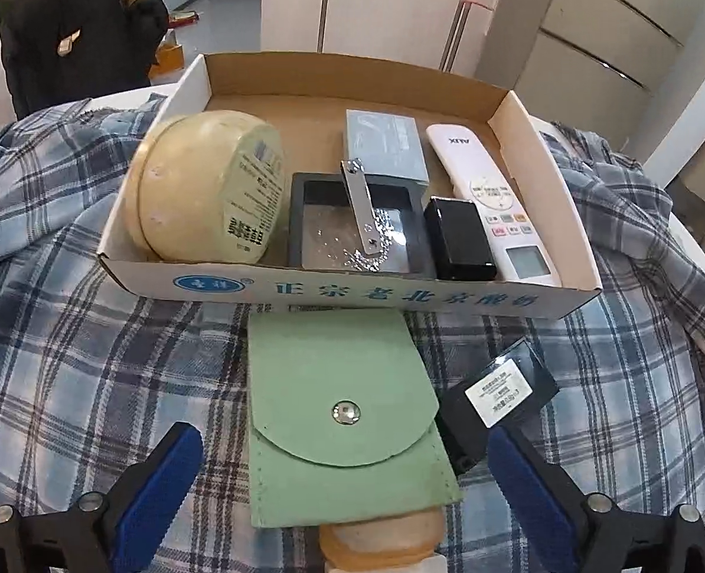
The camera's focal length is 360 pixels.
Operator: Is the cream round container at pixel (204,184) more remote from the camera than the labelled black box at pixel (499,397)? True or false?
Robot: False.
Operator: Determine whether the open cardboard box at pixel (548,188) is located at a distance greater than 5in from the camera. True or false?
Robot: True.
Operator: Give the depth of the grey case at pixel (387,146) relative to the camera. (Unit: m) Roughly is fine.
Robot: I'd estimate 0.21m.
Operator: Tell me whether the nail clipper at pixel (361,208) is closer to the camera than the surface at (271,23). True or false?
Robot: True.
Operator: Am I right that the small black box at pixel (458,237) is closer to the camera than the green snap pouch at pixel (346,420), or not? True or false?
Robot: False.
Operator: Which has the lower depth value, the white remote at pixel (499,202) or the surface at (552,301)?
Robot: The nearer one is the surface at (552,301).
